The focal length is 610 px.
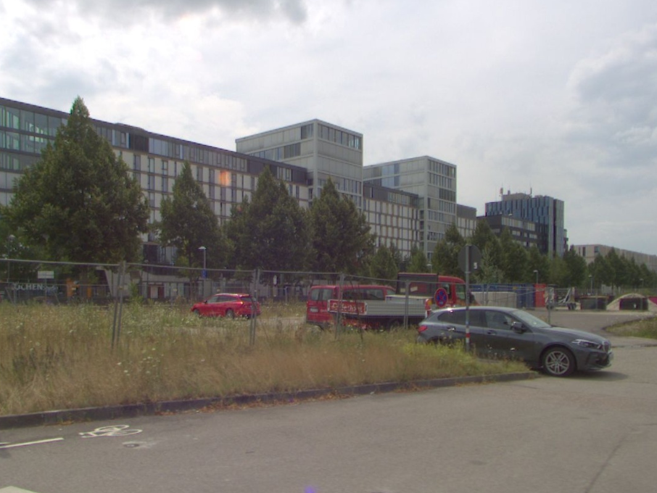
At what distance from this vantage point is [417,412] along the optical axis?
873 cm

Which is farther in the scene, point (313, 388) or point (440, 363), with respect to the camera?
point (440, 363)

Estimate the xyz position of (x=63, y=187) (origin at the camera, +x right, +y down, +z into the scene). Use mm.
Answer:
(-17424, -3740, 38459)

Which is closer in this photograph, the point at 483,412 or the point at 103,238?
the point at 483,412

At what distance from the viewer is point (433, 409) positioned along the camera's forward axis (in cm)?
897

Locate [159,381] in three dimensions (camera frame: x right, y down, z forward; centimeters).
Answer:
(-246, 188, 848)

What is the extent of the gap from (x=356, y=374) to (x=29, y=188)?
36608 mm

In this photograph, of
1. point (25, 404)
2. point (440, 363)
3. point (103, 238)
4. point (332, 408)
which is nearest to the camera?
point (25, 404)

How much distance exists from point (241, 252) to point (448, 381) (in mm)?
44760

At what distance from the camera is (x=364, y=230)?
65042mm

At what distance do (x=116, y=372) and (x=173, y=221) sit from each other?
1642 inches

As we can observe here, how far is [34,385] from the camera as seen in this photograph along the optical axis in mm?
7580

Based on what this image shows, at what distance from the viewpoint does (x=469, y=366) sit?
480 inches

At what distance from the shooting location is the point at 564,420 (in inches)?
337

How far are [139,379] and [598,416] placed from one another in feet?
21.6

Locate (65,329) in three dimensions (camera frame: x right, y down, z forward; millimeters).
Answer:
(-5533, 1656, 12123)

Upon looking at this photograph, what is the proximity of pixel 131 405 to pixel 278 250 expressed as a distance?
47.0 meters

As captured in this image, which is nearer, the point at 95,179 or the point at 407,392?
the point at 407,392

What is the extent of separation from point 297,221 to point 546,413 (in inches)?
1974

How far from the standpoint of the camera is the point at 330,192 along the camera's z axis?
6657 cm

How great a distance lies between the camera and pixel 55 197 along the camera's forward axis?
39095mm

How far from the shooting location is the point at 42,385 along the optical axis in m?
7.26

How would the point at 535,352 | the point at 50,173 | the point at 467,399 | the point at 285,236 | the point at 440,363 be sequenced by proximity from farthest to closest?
the point at 285,236
the point at 50,173
the point at 535,352
the point at 440,363
the point at 467,399
